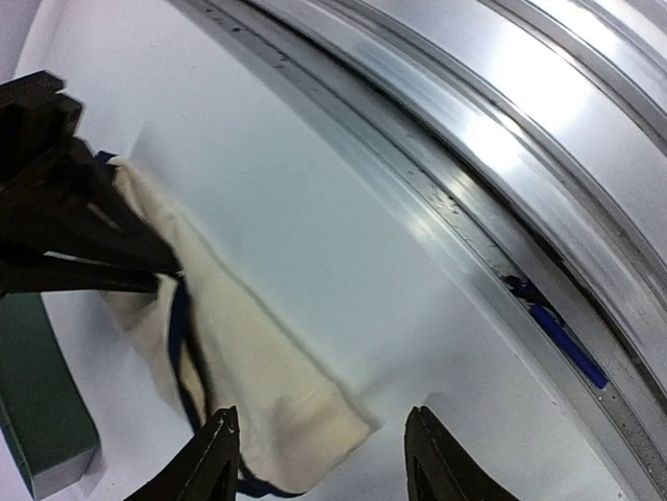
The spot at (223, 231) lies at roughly 15 cm from the camera.
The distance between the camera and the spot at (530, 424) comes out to 9 cm.
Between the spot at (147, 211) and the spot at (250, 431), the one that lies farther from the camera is the spot at (147, 211).
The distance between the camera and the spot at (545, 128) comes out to 8 cm.
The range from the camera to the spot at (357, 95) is 13 cm.
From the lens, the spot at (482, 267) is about 12 cm away.
